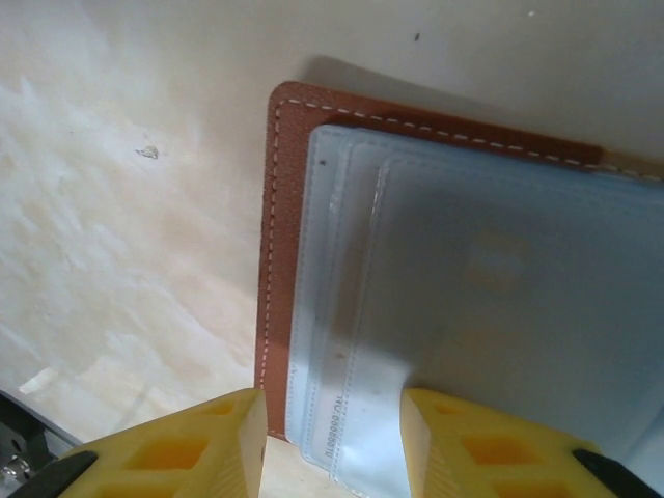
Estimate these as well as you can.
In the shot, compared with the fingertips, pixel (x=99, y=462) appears lower.
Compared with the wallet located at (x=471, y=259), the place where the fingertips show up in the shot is lower.
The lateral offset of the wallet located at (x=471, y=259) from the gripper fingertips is 2.4 centimetres to the right.
